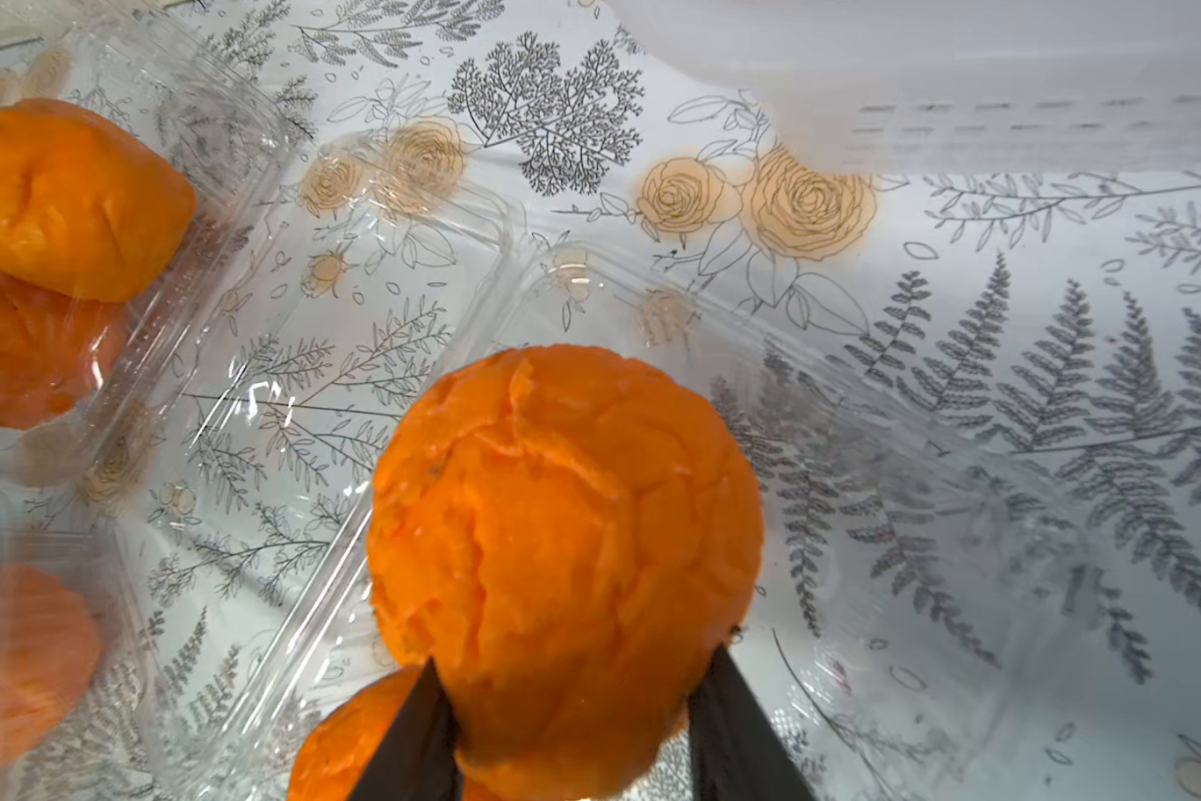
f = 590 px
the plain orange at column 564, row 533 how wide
~5.8 centimetres

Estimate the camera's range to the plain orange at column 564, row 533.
~8.0 centimetres

